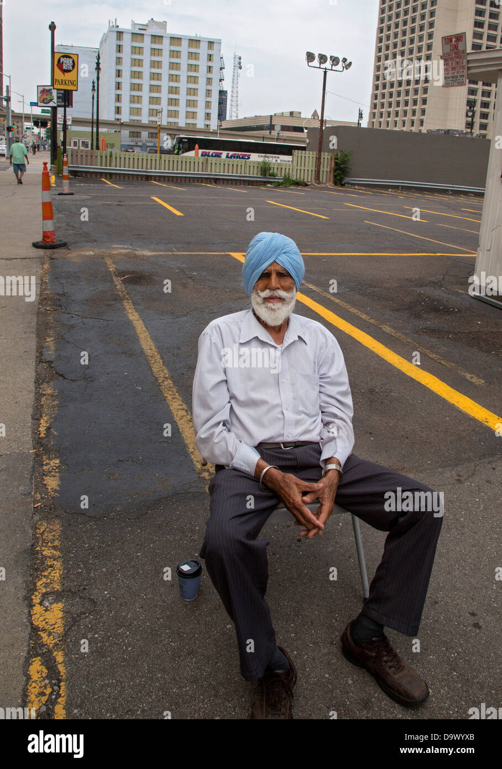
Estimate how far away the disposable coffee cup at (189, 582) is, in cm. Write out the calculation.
Endpoints: (189, 559), (189, 601)
Physical size ≈ 18.1 cm
Size in pixels = 601 − 559 = 42 px
Focal length ≈ 630 px
Depth = focal length × physical size / size in pixels = 630 × 18.1 / 42 = 271.5 cm
